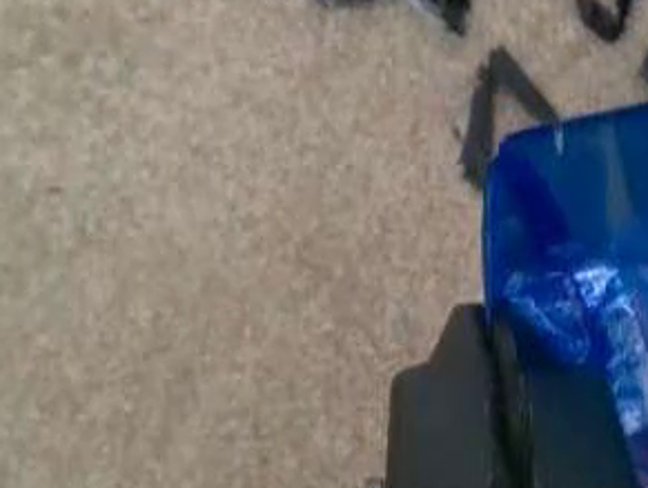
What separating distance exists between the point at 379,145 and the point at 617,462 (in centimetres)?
29.4

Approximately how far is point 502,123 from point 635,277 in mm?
287

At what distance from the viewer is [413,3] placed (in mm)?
412

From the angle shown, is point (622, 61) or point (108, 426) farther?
point (622, 61)

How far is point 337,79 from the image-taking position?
0.39 metres

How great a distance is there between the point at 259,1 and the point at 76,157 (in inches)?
4.35

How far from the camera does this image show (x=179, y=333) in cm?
33.8

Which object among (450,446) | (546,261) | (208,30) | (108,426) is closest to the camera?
(450,446)

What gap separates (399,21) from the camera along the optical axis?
0.41 metres

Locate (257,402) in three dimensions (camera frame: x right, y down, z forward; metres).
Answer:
(-0.029, 0.055, 0.336)

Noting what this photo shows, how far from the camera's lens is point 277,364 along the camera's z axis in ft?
1.12

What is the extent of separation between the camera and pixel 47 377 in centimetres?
32.1

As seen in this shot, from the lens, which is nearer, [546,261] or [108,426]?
[546,261]

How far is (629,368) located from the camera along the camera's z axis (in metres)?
0.12

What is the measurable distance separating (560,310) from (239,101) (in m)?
0.27

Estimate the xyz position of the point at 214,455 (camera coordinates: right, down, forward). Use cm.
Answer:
(-4.7, 7.1, 32.5)

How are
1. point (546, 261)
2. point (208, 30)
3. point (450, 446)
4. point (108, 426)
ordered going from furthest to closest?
point (208, 30) > point (108, 426) > point (546, 261) > point (450, 446)

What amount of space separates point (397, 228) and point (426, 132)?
0.05 meters

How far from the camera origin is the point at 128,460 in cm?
31.7

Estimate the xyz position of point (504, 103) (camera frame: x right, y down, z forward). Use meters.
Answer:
(0.104, -0.059, 0.407)

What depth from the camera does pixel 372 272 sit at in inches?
14.36

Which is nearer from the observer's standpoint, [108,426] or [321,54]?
[108,426]

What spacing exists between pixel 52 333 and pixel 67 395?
0.02 metres
